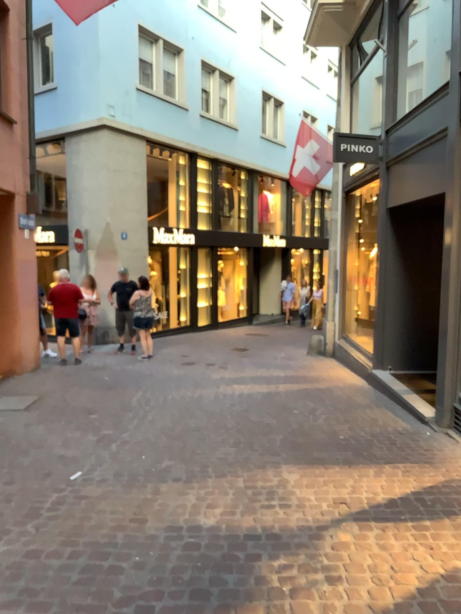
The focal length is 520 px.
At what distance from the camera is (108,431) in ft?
16.0

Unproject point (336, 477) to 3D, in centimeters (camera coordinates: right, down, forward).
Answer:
(75, 125, 368)

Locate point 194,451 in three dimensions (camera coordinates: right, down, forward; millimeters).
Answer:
(-294, 1264, 4355)

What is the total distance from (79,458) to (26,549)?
1471 millimetres

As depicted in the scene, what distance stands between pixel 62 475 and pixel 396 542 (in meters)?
2.30

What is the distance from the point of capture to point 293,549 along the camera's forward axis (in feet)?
8.67

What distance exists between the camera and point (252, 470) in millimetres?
3873

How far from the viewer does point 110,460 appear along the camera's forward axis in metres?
4.07

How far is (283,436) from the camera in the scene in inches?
187

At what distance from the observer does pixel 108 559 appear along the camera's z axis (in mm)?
2564

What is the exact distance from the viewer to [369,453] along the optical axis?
4215 mm

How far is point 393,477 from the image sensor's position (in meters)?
3.67

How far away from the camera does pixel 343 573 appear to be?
2.41 meters

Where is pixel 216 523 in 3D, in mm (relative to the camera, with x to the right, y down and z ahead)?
(-77, 1275, 2973)

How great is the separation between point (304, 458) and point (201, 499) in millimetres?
1120
